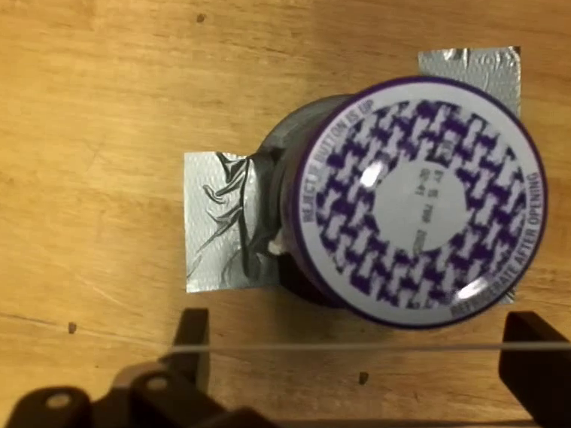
Measure the width of the purple-and-white lid from the image. Use cm.
6.5 centimetres

Tell me the distance from the viewpoint to the purple-and-white lid. Use cm.
14.3 centimetres

